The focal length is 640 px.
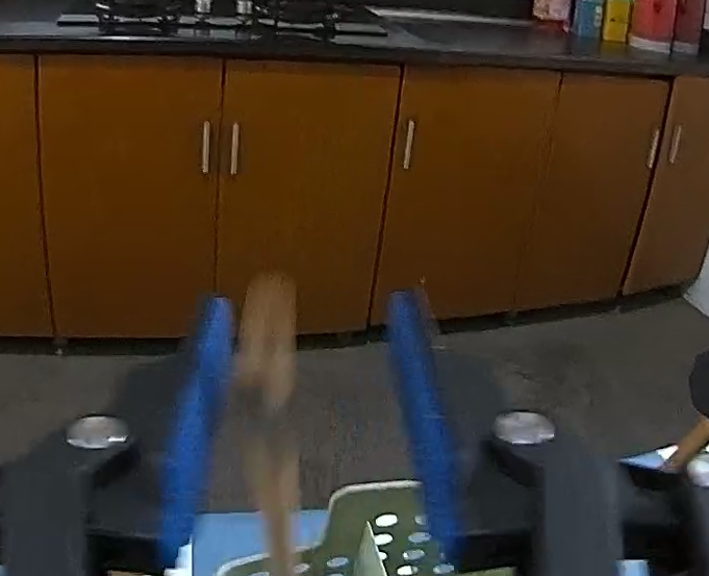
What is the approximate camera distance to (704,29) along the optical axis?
1.795m

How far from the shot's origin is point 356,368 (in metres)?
1.596

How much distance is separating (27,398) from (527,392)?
117.6cm

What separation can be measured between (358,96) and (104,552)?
4.338 ft

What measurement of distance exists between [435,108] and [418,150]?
0.103m

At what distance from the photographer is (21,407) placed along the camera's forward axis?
1.265m

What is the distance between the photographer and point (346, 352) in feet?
5.419

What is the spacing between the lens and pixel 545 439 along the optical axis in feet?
0.273

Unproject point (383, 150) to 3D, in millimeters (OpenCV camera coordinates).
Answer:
(66, -302, 1402)

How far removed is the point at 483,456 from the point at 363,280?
4.882 ft

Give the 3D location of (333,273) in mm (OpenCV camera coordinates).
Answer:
(-49, -35, 1533)

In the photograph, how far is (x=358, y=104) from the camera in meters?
1.327

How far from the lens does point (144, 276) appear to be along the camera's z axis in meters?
1.397

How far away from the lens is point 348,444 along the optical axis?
4.480ft

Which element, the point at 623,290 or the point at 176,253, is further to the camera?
the point at 623,290

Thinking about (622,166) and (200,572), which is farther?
(622,166)

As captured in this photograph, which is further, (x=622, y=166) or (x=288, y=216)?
(x=622, y=166)
